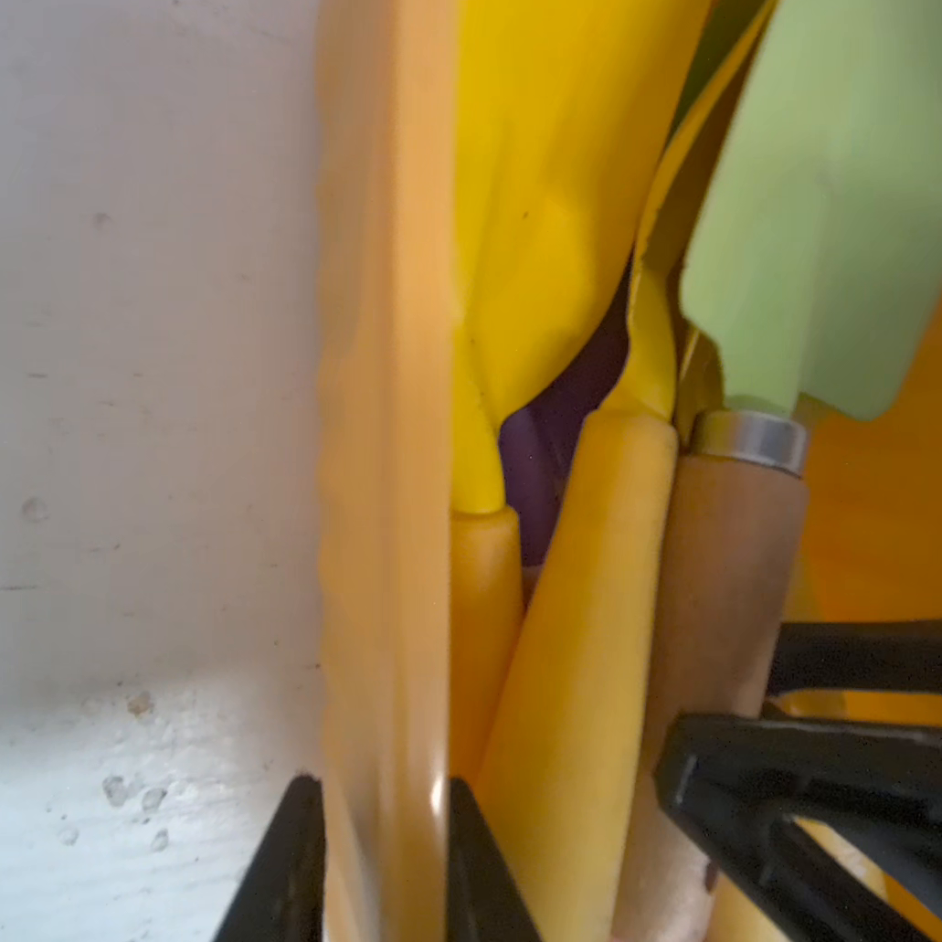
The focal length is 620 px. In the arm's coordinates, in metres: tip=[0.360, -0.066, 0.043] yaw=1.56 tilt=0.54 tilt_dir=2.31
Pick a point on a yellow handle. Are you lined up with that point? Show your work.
Yellow handle: pixel (563, 748)
Going straight down, the gripper lands at: (322, 704)
Offset right in the picture ~ 0.033 m
Offset up in the picture ~ 0.001 m
Picture right, in the arm's axes = (cos(yaw), sin(yaw)) = (cos(1.56), sin(1.56)) = (0.011, 1.000)
Picture up, in the arm's axes = (-sin(yaw), cos(yaw)) = (-1.000, 0.011)
Move = offset right * picture right + offset up * picture up = 0.033 * (0.011, 1.000) + 0.001 * (-1.000, 0.011) = (-0.001, 0.033) m
Target = tip + move = (0.360, -0.066) + (-0.001, 0.033) = (0.359, -0.033) m
Distance to move = sqrt((-0.001)**2 + 0.033**2) = 0.033 m
Lined up (within 0.02 m)? 0.033 >= 0.02, so no
